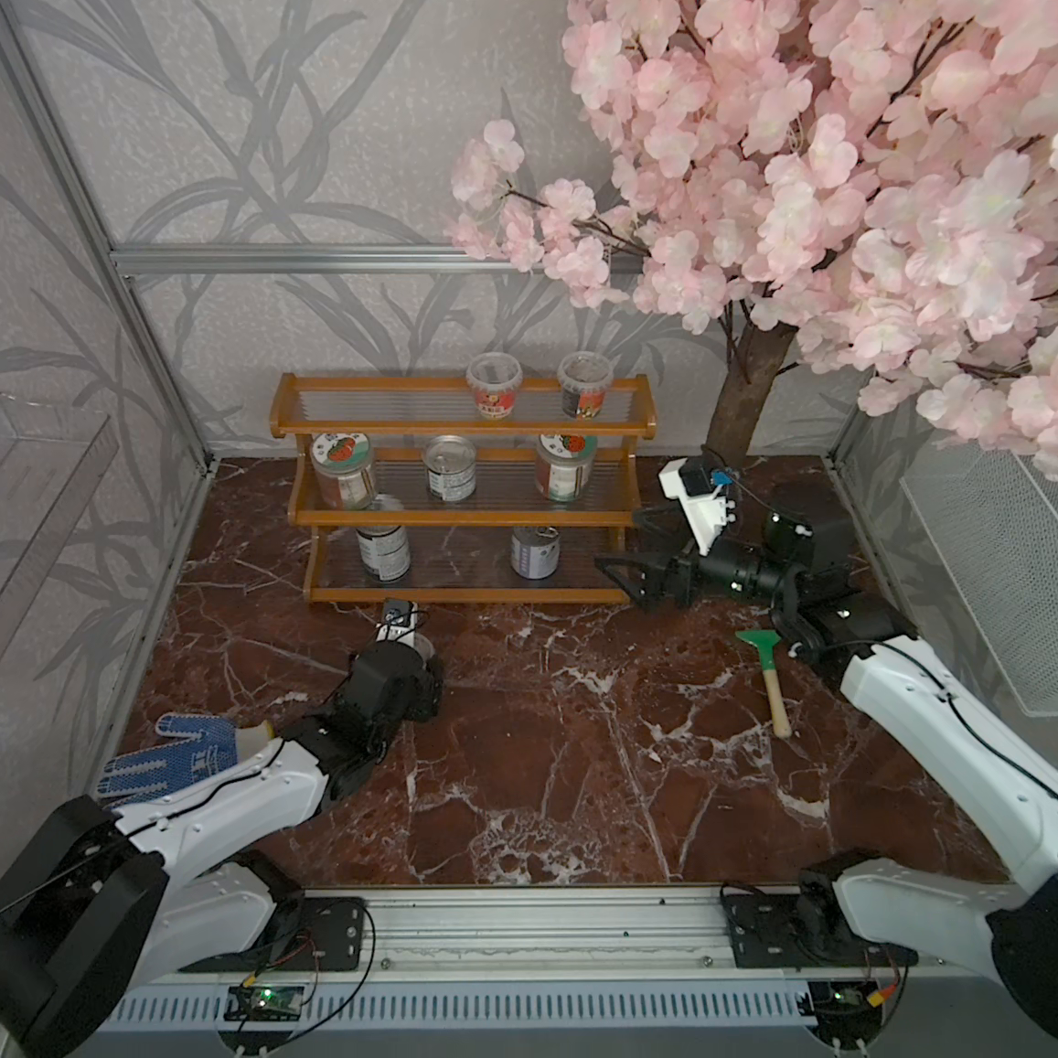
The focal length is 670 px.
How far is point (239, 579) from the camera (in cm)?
106.0
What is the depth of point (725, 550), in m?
0.658
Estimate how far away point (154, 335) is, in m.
1.055
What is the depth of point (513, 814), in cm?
83.5
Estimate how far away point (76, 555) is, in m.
0.924
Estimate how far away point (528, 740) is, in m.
0.901
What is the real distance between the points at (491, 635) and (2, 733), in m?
0.612
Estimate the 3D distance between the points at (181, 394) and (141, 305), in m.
0.173
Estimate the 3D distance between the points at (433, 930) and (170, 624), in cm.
57.3
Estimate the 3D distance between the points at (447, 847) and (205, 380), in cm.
83.0
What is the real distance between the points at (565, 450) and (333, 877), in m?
0.599
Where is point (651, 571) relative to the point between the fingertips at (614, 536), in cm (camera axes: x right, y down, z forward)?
1.8, 3.0, -9.6
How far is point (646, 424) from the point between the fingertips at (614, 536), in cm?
18.7
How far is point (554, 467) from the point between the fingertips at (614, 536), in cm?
20.2
